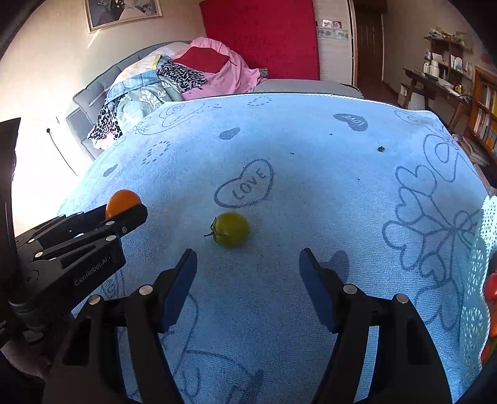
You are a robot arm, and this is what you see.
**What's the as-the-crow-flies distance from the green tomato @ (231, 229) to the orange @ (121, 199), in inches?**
4.1 in

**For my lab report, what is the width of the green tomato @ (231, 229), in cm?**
3.1 cm

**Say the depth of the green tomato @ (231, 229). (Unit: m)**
0.147 m

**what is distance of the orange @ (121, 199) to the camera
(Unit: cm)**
14.7 cm

